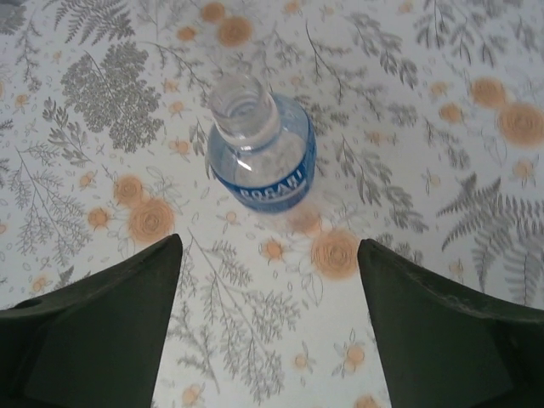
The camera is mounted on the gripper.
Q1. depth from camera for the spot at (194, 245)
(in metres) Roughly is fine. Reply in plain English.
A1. Along the camera's viewing axis, the spot at (194, 245) is 0.30 m out.

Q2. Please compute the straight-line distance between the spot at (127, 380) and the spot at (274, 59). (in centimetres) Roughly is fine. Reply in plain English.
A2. The Euclidean distance from the spot at (127, 380) to the spot at (274, 59) measures 32 cm.

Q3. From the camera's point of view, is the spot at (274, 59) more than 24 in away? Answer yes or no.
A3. No.

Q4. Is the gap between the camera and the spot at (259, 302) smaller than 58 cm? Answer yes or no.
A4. Yes.

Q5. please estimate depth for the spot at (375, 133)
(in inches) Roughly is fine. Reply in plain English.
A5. From where the picture was taken, the spot at (375, 133) is about 12 in away.

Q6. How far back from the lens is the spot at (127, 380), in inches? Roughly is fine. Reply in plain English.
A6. The spot at (127, 380) is at a depth of 4 in.

